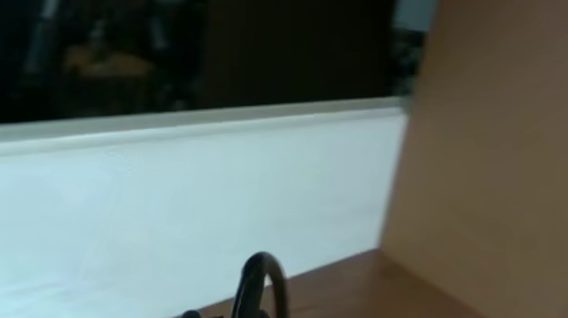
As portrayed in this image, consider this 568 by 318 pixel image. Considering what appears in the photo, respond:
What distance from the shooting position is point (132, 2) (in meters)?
1.128

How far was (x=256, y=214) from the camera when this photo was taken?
88.6 cm

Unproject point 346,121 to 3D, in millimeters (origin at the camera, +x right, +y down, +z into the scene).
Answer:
(122, -76, 970)

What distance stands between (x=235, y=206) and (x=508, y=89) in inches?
22.07

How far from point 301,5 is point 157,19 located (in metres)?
0.370

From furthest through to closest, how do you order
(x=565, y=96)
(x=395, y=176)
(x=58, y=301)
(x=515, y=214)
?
(x=395, y=176), (x=515, y=214), (x=565, y=96), (x=58, y=301)

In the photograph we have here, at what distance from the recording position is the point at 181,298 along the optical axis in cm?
83.2

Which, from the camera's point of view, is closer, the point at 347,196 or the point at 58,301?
the point at 58,301

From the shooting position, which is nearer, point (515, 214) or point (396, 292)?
point (515, 214)

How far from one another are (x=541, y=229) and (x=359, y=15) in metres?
0.623

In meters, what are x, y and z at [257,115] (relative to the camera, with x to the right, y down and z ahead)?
(-0.050, -0.078, 0.839)

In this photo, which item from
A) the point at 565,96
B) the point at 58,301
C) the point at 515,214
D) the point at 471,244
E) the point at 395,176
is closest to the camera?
the point at 58,301

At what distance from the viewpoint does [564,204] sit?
2.920 feet

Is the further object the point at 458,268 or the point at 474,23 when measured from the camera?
the point at 458,268

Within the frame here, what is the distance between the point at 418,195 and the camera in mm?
1097

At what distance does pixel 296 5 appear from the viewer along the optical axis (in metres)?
1.200

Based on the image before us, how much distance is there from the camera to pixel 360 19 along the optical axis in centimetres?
118.3

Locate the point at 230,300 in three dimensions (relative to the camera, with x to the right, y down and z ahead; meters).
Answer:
(-0.109, 0.282, 0.916)

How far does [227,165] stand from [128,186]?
0.599 feet

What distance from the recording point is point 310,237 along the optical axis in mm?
1025

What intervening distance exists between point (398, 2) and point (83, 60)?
77.9cm

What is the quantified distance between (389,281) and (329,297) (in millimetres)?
176

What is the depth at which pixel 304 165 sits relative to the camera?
3.053 ft
